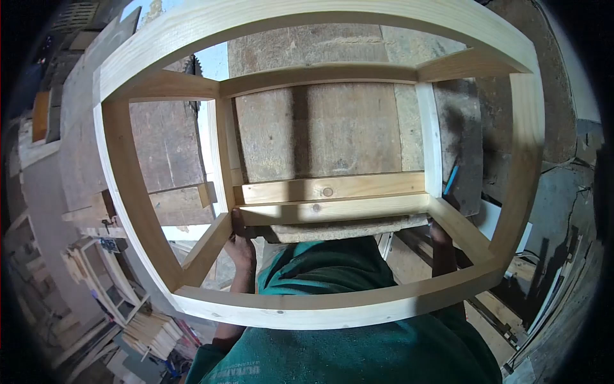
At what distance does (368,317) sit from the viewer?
0.157 meters

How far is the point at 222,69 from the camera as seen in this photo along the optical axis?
32.5 centimetres

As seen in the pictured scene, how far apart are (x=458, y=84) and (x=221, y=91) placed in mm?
524

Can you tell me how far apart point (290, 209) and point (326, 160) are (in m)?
0.114

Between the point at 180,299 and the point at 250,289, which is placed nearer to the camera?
the point at 180,299

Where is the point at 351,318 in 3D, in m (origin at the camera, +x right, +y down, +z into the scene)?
(0.042, 0.116, 0.158)

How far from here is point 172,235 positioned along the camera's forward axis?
16.77 inches

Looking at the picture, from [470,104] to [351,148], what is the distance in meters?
0.333

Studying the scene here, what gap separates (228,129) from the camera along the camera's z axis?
360 mm

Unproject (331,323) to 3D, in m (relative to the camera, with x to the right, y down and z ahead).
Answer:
(0.024, 0.123, 0.161)

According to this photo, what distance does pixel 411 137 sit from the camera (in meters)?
0.357

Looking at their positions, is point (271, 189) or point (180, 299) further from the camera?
point (271, 189)

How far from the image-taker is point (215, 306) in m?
0.162

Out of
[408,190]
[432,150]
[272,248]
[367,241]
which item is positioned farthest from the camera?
[272,248]

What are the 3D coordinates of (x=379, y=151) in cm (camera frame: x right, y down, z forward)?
(14.2, -8.5, 36.5)

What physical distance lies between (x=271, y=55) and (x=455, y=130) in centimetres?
42.9

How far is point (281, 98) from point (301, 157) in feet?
0.402

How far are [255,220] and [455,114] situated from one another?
1.631 ft

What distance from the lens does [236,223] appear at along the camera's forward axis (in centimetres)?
36.4

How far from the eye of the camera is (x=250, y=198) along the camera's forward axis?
0.385m

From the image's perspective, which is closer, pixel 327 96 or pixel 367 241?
pixel 327 96

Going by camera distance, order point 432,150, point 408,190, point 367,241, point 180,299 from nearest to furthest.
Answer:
point 180,299, point 432,150, point 408,190, point 367,241

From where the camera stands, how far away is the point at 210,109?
0.311 meters
